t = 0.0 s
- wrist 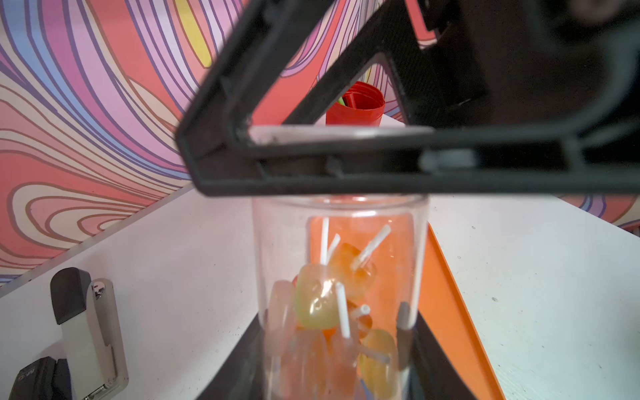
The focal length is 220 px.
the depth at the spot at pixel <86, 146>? 331 millimetres
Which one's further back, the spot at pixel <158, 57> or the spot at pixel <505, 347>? the spot at pixel <158, 57>
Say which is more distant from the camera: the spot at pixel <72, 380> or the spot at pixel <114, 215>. the spot at pixel <114, 215>
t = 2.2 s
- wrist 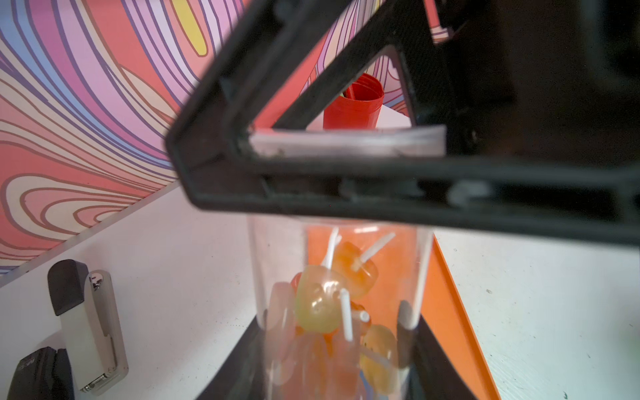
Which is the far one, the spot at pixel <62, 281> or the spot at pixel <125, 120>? the spot at pixel <125, 120>
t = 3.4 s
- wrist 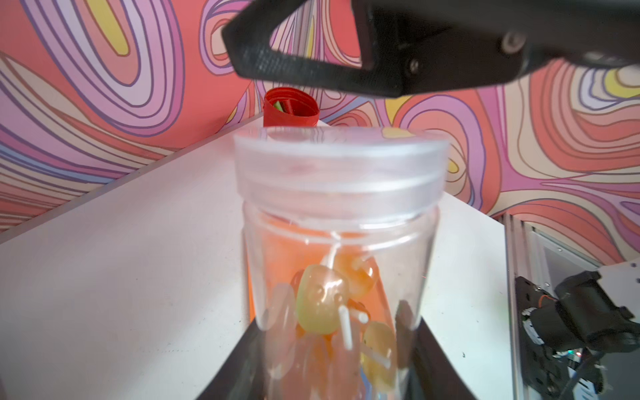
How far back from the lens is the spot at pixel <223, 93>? 546 millimetres
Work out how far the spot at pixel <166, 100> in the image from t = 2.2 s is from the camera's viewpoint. 386 millimetres
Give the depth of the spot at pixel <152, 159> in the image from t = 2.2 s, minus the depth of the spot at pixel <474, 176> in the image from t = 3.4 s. -206 millimetres
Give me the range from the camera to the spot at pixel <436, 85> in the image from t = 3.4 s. 107 millimetres
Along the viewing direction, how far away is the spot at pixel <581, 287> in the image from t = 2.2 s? 354 millimetres
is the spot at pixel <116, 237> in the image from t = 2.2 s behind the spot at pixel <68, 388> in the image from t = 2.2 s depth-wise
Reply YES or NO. YES
